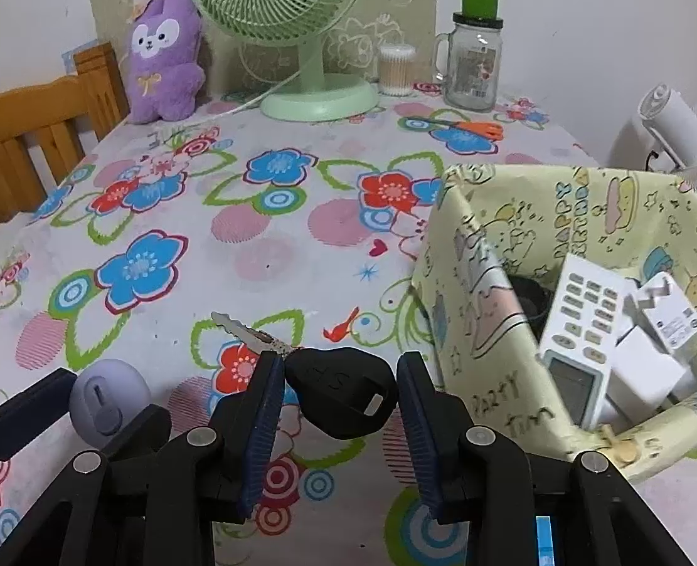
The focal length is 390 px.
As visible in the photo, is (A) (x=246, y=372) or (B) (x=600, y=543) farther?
(A) (x=246, y=372)

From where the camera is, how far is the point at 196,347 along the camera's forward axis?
0.231 metres

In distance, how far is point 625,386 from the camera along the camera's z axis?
0.169 metres

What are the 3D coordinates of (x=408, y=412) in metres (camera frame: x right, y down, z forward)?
(0.016, 0.035, 0.100)

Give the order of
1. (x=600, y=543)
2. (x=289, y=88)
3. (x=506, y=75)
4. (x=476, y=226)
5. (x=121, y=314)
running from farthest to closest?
(x=506, y=75) > (x=289, y=88) > (x=121, y=314) > (x=476, y=226) > (x=600, y=543)

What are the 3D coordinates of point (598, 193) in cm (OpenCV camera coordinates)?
(15.3, -5.3, 19.5)

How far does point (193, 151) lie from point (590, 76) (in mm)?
717

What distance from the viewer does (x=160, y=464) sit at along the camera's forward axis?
67 mm

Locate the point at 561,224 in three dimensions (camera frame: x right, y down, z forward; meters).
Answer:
(0.129, -0.034, 0.206)

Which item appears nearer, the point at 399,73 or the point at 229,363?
the point at 229,363

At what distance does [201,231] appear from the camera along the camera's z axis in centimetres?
31.2

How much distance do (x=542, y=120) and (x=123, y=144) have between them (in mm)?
621

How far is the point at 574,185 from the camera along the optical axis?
0.624 ft

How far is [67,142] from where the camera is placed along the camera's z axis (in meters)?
0.585

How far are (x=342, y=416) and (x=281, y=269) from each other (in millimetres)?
177

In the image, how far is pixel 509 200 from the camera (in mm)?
194

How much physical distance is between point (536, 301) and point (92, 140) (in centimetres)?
80.2

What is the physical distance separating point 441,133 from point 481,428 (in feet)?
1.388

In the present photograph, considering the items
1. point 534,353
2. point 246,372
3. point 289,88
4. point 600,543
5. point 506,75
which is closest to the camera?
point 600,543

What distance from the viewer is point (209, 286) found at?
268 millimetres

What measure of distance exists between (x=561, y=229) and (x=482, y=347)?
122mm

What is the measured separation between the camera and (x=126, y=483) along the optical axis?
0.065m

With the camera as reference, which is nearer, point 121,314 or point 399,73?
point 121,314
